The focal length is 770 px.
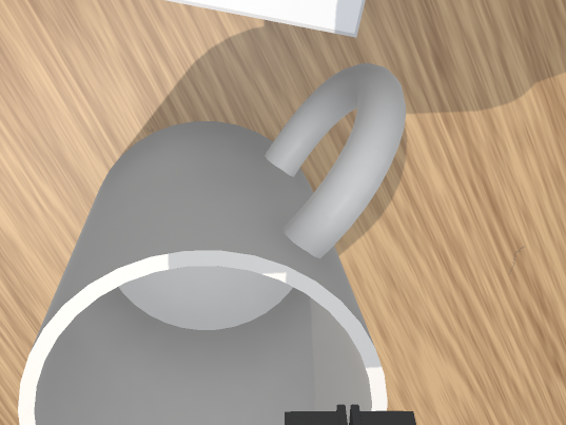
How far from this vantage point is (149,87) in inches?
8.66

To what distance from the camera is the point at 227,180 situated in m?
0.173

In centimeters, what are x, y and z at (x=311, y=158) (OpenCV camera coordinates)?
(0.9, -1.6, 23.2)

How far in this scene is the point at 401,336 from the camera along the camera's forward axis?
0.256 m

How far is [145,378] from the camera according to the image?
0.683ft

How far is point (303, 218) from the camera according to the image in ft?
0.490

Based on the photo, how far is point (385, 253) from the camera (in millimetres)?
245

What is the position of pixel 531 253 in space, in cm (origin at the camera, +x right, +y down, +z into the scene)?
(8.0, 1.3, 25.0)

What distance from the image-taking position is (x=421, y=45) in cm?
22.3

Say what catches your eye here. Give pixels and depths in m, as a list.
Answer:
- mug (212, 329): 0.244 m

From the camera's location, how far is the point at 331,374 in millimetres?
184
